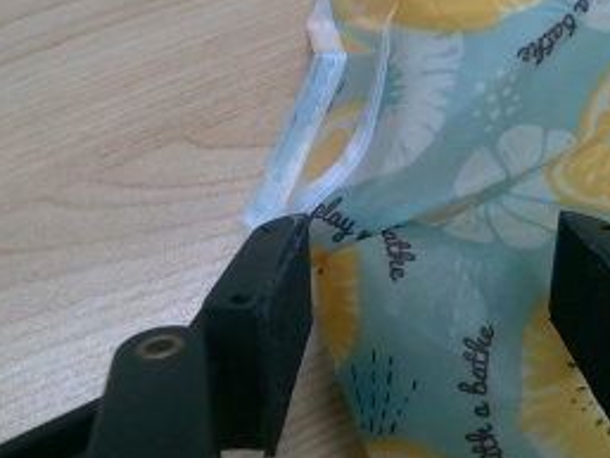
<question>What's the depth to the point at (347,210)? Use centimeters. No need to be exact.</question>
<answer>11 centimeters.</answer>
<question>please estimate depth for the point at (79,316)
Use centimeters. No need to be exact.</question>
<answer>13 centimeters.</answer>
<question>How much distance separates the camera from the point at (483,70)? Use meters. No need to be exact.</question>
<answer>0.12 meters.</answer>
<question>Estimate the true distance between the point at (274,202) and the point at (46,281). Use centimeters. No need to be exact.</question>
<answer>6 centimeters.</answer>
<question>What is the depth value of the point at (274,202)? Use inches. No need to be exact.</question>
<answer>5 inches.</answer>
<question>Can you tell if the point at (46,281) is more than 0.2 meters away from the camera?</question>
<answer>No.</answer>
